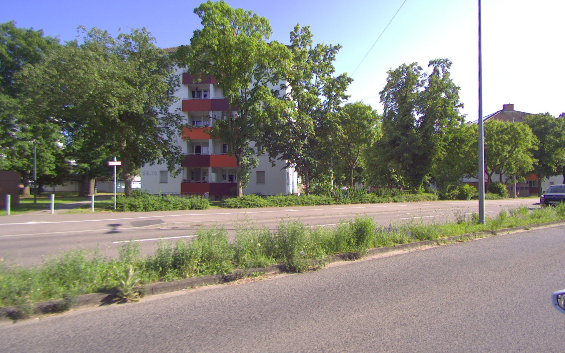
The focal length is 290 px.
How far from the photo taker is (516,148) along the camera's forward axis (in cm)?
3473

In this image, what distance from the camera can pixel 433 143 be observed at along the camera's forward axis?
85.2 feet

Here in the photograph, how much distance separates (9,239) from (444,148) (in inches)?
1245

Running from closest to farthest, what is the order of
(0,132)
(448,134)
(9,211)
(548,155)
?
(9,211) < (448,134) < (0,132) < (548,155)

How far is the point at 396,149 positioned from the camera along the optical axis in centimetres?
2770

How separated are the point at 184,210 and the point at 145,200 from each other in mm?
2696

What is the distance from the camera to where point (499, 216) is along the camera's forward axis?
10.2 meters

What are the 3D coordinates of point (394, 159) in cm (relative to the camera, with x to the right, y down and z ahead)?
(1048, -175, 2771)

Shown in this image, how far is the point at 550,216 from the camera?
39.5 feet

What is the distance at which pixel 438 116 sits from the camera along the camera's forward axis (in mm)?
28966

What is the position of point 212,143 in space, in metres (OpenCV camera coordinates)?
(-7.28, -3.38, 29.29)

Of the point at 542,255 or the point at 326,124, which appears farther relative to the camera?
the point at 326,124

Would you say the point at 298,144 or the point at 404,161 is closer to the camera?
the point at 298,144

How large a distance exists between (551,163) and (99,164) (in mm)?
71352

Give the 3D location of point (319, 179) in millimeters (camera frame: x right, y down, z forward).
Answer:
(2919, 36, 24260)

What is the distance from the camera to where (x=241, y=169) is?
63.4 ft

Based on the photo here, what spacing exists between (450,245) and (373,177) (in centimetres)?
4178

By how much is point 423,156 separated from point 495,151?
35.5 feet

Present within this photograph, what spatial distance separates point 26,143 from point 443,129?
1958 inches

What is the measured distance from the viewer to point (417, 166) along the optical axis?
28440mm

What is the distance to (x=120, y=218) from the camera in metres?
12.4

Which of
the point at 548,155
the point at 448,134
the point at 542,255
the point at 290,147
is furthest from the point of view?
the point at 548,155

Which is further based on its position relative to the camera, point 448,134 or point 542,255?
point 448,134
